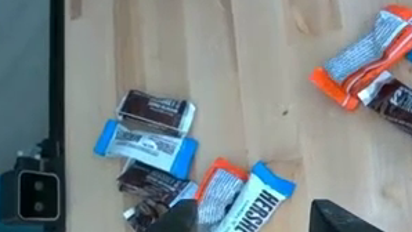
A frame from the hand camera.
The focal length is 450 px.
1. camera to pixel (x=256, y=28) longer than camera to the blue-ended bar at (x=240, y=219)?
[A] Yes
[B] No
A
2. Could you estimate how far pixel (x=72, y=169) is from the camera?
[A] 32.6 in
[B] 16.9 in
B
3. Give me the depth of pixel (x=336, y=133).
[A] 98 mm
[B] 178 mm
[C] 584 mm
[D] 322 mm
D
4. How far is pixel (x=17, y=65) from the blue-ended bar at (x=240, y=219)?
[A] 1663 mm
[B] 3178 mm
A
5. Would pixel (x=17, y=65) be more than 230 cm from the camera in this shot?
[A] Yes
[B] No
B
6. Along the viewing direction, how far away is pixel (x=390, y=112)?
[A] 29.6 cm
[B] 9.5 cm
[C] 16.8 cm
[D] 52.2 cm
A
